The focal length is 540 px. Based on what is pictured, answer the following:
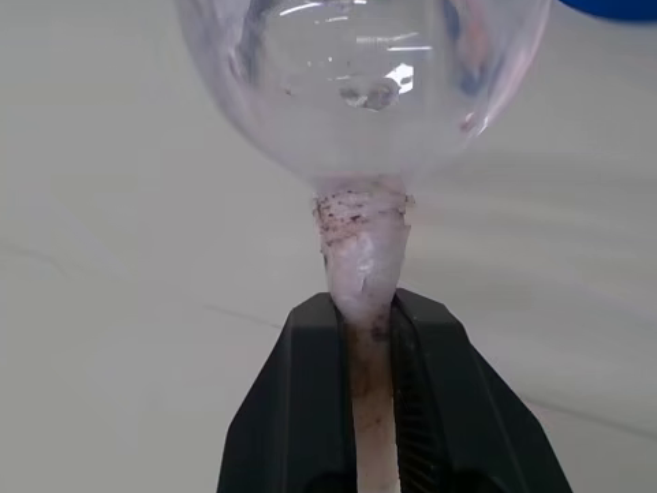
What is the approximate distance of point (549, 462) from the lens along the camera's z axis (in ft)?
0.204

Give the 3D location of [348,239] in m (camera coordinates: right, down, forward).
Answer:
(0.003, -0.001, 0.082)

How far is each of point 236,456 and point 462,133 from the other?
0.262 feet

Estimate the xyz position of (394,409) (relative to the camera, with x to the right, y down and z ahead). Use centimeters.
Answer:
(1.0, 2.6, 8.6)

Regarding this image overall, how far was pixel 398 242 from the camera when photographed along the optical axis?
0.275 feet

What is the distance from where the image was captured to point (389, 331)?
8.9 cm

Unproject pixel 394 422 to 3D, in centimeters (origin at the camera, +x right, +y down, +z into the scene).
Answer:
(1.1, 3.0, 9.1)

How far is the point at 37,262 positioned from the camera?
283 millimetres

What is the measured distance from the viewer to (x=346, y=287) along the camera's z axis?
0.282ft

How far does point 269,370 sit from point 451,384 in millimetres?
24

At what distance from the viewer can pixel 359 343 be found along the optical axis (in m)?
0.088

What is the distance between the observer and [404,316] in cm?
8.5

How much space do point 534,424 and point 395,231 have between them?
1.29 inches

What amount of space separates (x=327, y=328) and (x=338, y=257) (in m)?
0.012

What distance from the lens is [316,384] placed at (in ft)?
0.221

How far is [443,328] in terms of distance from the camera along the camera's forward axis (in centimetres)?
8.0
